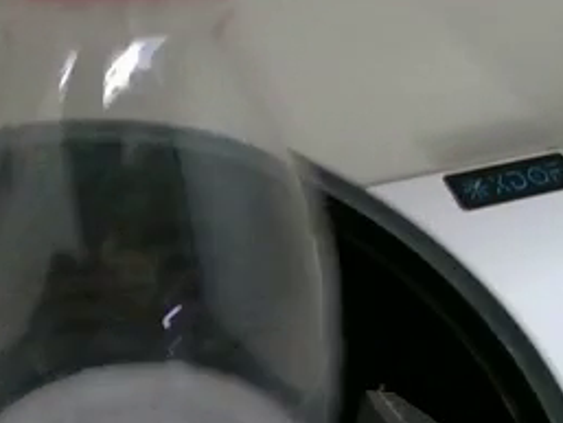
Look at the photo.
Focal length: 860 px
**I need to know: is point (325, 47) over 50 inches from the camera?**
Nope

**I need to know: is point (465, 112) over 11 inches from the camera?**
Yep

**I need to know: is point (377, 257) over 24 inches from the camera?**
Nope

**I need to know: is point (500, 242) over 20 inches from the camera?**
Yep

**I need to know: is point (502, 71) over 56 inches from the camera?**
Nope

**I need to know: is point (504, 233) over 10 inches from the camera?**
Yep

